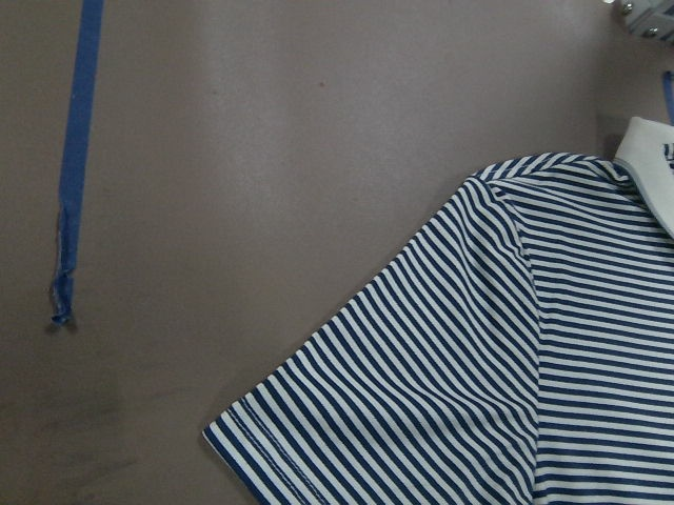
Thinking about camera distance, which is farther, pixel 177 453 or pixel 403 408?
pixel 403 408

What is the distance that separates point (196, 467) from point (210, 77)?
0.627ft

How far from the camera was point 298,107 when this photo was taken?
0.885ft

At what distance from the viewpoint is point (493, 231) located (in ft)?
0.895

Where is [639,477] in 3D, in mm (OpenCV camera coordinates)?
(162, 119, 261)

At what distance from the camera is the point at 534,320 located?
0.266 metres

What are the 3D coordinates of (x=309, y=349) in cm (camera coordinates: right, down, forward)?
(-1.3, 4.4, 23.0)

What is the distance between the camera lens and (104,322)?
0.210 m

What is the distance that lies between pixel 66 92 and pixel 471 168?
220mm

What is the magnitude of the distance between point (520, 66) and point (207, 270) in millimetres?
251

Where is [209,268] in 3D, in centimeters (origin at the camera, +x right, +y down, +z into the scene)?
(-6.0, 0.6, 23.0)

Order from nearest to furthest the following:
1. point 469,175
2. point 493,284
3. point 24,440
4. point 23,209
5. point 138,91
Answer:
point 24,440, point 23,209, point 138,91, point 493,284, point 469,175

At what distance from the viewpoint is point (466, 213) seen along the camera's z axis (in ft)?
0.902

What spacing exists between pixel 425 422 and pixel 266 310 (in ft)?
0.303

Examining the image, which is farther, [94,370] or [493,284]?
[493,284]

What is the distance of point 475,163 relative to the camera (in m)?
0.297

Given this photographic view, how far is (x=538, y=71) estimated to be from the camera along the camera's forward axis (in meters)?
0.337

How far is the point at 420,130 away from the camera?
0.955ft

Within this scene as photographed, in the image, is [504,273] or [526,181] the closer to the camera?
[504,273]

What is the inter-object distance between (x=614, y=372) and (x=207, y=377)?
0.732 ft

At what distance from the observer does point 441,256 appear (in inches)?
10.46

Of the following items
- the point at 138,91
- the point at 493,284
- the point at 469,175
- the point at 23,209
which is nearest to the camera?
the point at 23,209
